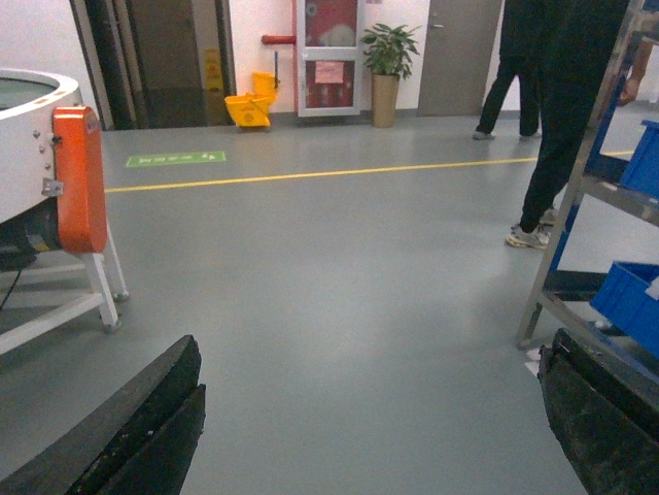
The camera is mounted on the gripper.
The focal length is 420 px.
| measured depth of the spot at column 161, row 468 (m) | 0.08 |
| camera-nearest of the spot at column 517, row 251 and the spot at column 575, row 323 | spot at column 575, row 323 |
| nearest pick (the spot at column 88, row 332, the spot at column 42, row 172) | spot at column 42, row 172 |
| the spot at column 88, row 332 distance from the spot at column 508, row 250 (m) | 2.08 |
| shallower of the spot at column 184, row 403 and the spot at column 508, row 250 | spot at column 184, row 403 |
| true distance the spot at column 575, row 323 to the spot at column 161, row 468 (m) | 1.47 |
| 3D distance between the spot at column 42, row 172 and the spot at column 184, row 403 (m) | 1.35 |
